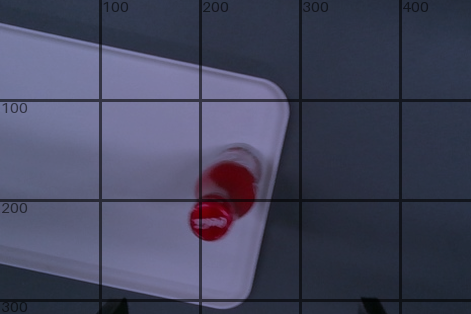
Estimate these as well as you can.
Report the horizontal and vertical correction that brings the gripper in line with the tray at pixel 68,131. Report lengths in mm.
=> left 207, up 62
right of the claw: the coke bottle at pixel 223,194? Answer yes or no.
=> no
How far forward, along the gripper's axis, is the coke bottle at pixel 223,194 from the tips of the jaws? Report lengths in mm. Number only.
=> 117
